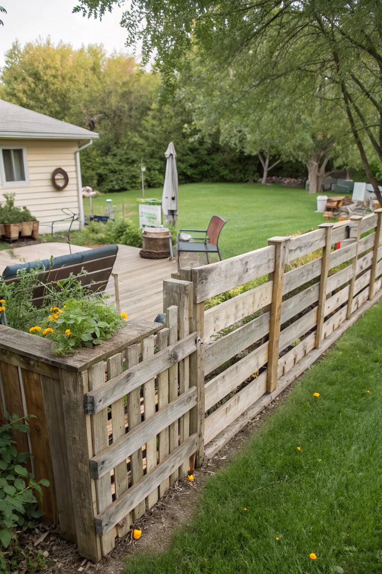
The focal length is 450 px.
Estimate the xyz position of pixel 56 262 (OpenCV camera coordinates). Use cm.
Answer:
(-125, -22, 417)

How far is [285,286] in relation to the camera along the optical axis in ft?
12.8

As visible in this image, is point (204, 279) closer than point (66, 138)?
Yes

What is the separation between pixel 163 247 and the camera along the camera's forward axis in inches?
362

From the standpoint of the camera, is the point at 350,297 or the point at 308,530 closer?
the point at 308,530

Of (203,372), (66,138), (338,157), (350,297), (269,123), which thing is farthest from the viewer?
(338,157)

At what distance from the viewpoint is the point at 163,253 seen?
30.0 ft

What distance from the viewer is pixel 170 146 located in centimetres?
1031

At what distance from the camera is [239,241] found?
11562mm

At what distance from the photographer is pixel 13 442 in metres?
2.42

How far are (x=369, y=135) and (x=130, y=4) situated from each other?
12.6ft

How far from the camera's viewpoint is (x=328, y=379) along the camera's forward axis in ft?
13.8

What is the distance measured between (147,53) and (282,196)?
20041mm

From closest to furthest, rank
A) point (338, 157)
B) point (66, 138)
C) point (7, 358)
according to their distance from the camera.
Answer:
point (7, 358), point (66, 138), point (338, 157)

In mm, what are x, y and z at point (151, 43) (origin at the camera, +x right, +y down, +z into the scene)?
(-503, -3112, 5734)

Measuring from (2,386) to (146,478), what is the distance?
93 cm

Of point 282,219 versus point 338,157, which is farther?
point 338,157

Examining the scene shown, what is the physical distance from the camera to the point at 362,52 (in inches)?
220

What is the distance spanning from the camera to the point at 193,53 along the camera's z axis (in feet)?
23.7

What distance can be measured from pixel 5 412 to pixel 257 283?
10.3 feet

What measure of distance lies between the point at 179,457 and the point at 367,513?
111 centimetres

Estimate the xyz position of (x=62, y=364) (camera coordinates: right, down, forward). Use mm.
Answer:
(-559, 337, 1952)

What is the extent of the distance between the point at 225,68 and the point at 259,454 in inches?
215
